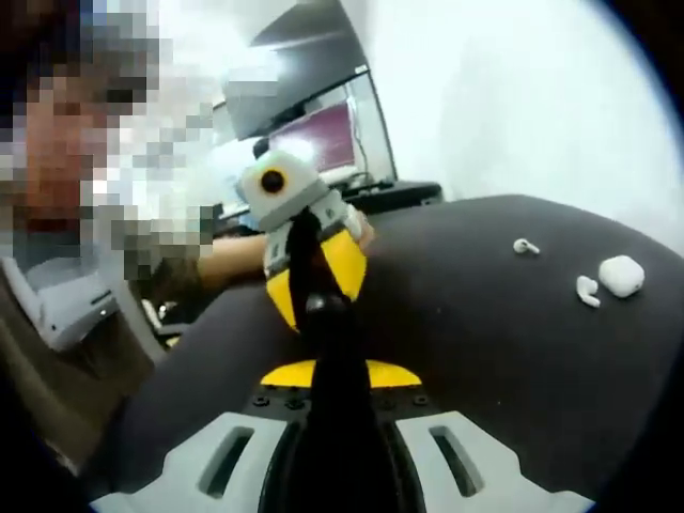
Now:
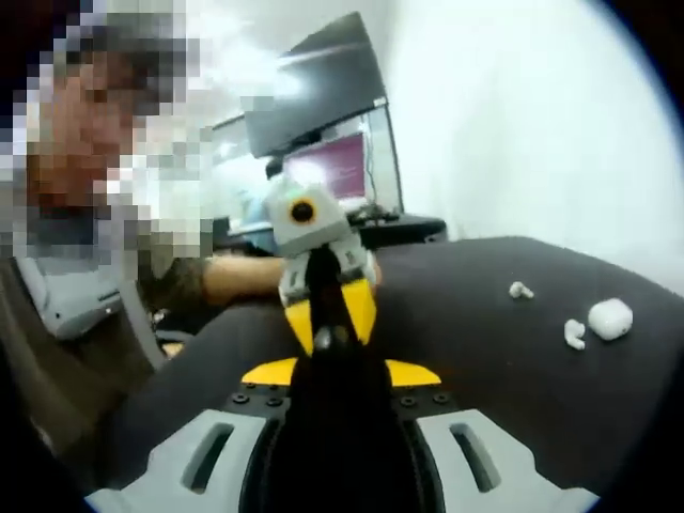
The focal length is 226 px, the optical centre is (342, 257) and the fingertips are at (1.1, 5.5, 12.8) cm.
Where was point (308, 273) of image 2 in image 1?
[289, 242]
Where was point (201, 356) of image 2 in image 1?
[201, 347]
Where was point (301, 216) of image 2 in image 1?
[273, 186]
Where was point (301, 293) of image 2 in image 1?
[282, 263]
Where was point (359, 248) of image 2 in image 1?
[339, 202]
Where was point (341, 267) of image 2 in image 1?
[321, 225]
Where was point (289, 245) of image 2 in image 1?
[267, 218]
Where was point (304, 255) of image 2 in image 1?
[285, 226]
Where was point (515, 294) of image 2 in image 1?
[520, 249]
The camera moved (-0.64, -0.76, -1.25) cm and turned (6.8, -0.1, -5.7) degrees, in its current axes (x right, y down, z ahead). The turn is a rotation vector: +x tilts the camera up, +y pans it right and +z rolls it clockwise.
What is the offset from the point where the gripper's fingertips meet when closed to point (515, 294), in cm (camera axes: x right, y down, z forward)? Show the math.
Same point in image 1: (520, 249)
Lens distortion: too large to triangulate
Depth ≈ 20.3 cm
Right of the camera ≈ 20.2 cm
Down from the camera ≈ 4.3 cm
Offset = (right, down, depth) - fingertips = (20.2, 4.3, 20.3) - (1.1, 5.5, 12.8) = (19.1, -1.2, 7.5) cm
Would closing now pinch that exact spot? no
